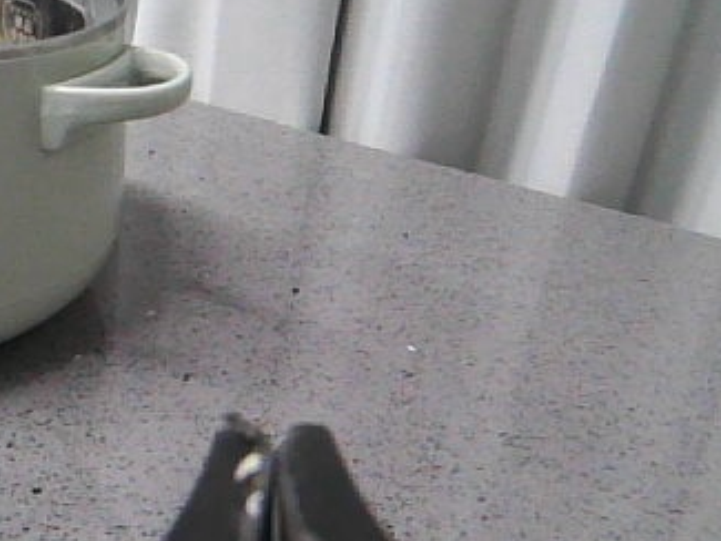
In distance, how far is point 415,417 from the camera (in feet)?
1.486

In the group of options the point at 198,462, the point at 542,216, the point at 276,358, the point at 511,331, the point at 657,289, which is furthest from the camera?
the point at 542,216

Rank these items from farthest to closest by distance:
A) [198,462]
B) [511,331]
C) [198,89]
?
1. [198,89]
2. [511,331]
3. [198,462]

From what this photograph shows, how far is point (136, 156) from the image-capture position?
645 millimetres

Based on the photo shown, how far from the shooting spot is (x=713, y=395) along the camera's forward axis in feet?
1.700

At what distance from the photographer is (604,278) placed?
24.18 inches

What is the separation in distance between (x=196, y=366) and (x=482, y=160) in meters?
0.355

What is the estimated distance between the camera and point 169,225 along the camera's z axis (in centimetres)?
57.2

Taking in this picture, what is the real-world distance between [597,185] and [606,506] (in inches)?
13.45

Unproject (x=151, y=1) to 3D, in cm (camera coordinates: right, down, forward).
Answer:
(-14.3, -18.5, 72.9)

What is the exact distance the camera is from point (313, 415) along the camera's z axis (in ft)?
1.443

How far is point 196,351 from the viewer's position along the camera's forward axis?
46.4cm

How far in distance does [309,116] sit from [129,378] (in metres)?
0.351

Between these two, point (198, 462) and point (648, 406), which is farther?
point (648, 406)

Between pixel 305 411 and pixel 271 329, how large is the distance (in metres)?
0.065

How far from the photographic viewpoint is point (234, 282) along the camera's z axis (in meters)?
0.527

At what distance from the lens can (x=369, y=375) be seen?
0.474 metres

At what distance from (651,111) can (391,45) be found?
0.173 m

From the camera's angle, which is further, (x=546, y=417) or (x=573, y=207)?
(x=573, y=207)

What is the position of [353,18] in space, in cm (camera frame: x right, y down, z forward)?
(-0.4, -16.8, 71.9)

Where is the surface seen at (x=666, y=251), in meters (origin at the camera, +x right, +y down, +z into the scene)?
(0.181, -0.012, 0.665)

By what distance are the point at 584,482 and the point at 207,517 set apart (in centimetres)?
36.2

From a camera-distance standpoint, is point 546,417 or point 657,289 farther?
point 657,289
